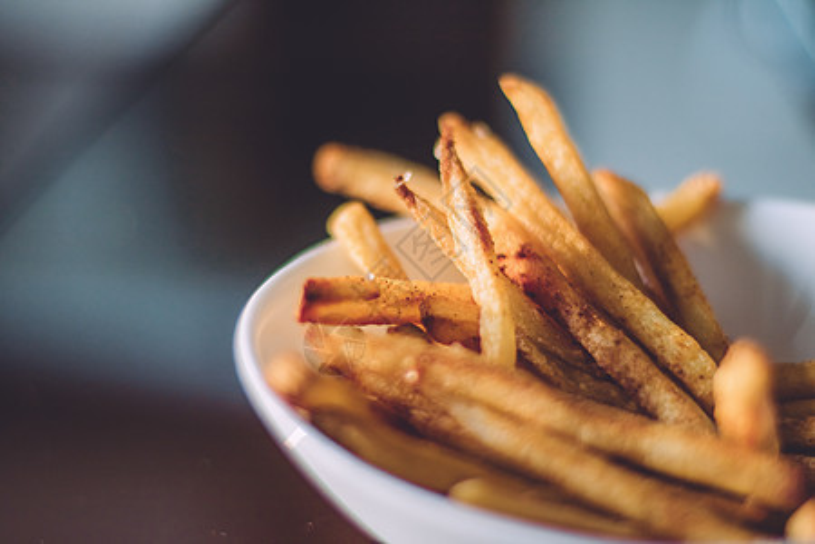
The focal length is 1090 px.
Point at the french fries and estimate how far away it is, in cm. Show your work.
Pixel: (585, 265)
Edge pixels: (459, 124), (712, 403)
Apparent span = sqrt((712 - 459)**2 + (403 - 124)**2) = 377 px
Physical span ~ 7.0 cm
Distance = focal length * physical span / apparent span = 1090 * 7.0 / 377 = 20.2 cm
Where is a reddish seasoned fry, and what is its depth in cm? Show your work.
Pixel: (564, 417)
Edge pixels: (306, 334), (803, 490)
Apparent span = sqrt((803 - 306)**2 + (490 - 334)**2) = 521 px
Physical span ~ 8.0 cm
Distance = focal length * physical span / apparent span = 1090 * 8.0 / 521 = 16.7 cm
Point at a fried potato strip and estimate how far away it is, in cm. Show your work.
Pixel: (567, 171)
Edge pixels: (511, 75), (638, 285)
Apparent span = sqrt((638 - 511)**2 + (285 - 75)**2) = 245 px
Physical span ~ 4.9 cm
Distance = focal length * physical span / apparent span = 1090 * 4.9 / 245 = 21.8 cm
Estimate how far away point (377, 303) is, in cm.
18.8
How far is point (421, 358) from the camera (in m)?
0.17
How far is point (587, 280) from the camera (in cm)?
20.1
